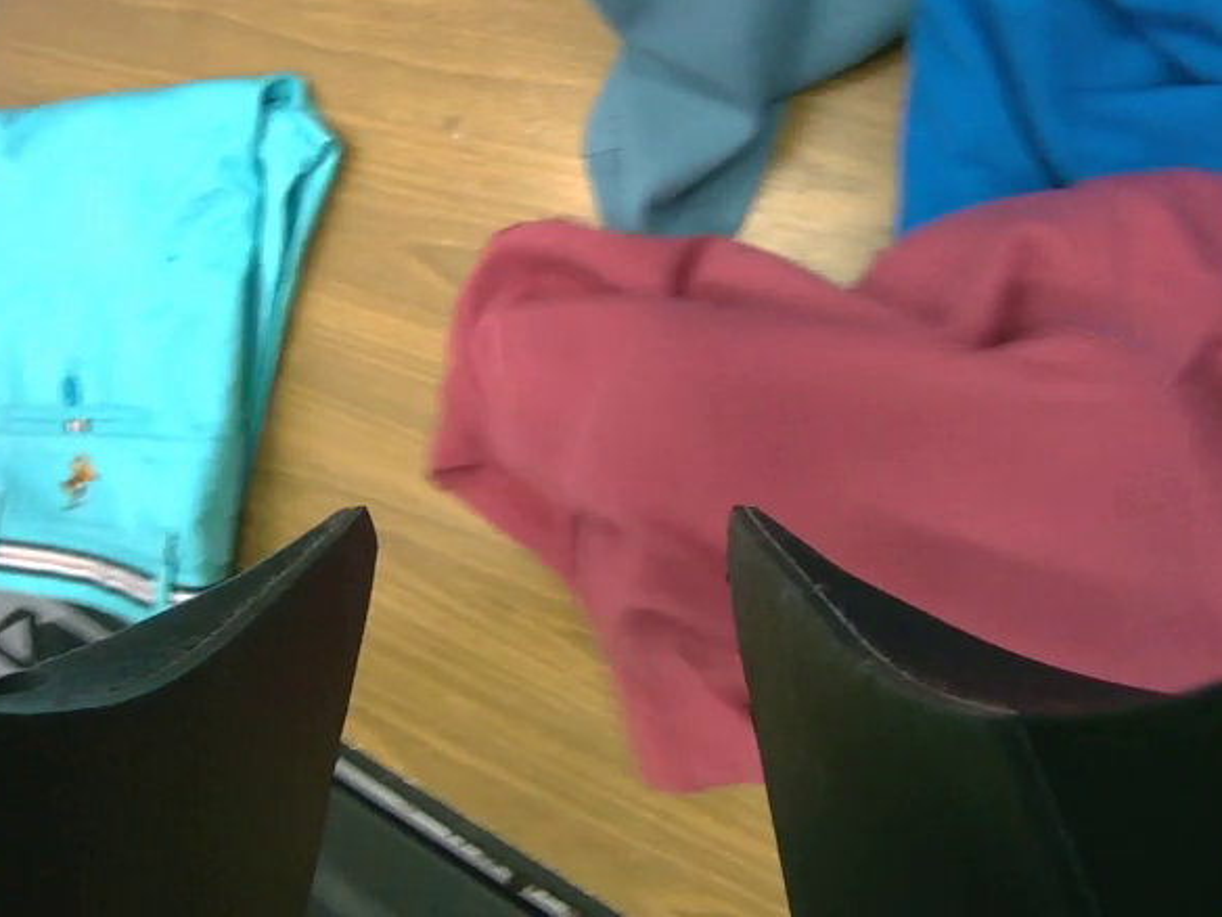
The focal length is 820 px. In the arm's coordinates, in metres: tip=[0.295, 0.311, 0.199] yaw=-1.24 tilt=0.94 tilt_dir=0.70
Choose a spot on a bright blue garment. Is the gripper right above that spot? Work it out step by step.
Bright blue garment: pixel (122, 235)
Where the gripper would land: (729, 473)
Error right in the image ≈ -0.331 m
Error up in the image ≈ 0.111 m
Image right, in the arm's axes = (cos(yaw), sin(yaw)) = (cos(-1.24), sin(-1.24)) = (0.325, -0.946)
Image up, in the arm's axes = (-sin(yaw), cos(yaw)) = (0.946, 0.325)
Move = error right × image right + error up × image up = -0.331 × (0.325, -0.946) + 0.111 × (0.946, 0.325) = (-0.003, 0.349) m
Target = tip + move = (0.295, 0.311) + (-0.003, 0.349) = (0.292, 0.660) m
Distance to move = √((-0.003)² + 0.349²) = 0.349 m
Lined up (within 0.02 m)? 0.349 ≥ 0.02, so no
